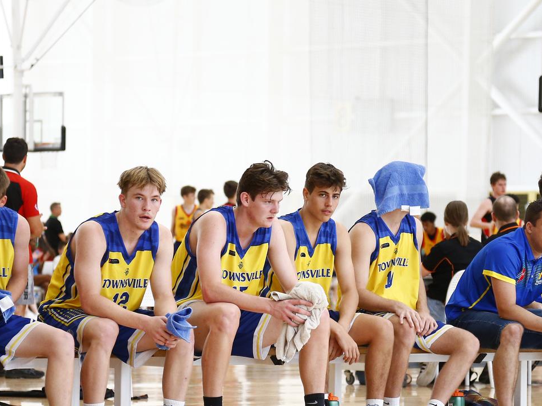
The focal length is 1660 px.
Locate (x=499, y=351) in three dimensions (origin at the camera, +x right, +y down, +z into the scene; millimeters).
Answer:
(1094, 708, 7914)

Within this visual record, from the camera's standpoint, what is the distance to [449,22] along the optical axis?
64.2 feet

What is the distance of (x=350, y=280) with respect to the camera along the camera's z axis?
7865 mm

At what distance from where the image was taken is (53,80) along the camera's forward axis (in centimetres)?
2575

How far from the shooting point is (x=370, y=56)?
1854 cm

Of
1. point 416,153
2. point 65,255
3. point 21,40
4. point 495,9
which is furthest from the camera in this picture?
point 495,9

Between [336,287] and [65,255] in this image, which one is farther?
[336,287]

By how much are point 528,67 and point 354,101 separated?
11.6 m

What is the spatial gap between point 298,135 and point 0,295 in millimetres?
15081

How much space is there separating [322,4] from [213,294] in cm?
1245

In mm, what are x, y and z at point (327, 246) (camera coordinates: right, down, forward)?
(271, 208, 7985)

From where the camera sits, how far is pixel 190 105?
2617 centimetres

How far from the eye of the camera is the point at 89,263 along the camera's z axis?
6755 millimetres

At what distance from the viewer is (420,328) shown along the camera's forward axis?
7.81 meters

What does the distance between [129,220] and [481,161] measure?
1286 centimetres

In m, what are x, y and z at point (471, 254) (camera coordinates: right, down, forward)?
(1.34, 0.34, 11.10)

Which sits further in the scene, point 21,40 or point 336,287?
point 21,40

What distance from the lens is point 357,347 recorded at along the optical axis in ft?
24.4

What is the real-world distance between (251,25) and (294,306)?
65.2 feet

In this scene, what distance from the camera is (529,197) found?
1145 inches

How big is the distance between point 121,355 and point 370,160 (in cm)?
1182

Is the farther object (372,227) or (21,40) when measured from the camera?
(21,40)

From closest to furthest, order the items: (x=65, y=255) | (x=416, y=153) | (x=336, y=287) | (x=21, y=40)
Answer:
(x=65, y=255), (x=336, y=287), (x=416, y=153), (x=21, y=40)
